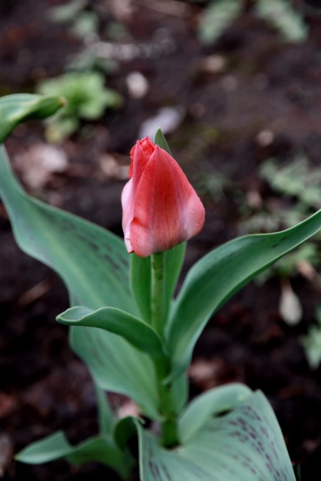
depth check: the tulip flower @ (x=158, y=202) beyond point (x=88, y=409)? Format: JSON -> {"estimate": false}
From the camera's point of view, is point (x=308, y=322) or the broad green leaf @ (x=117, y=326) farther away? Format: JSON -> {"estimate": "point (x=308, y=322)"}
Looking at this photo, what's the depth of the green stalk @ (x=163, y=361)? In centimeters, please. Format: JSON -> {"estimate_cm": 37.2}
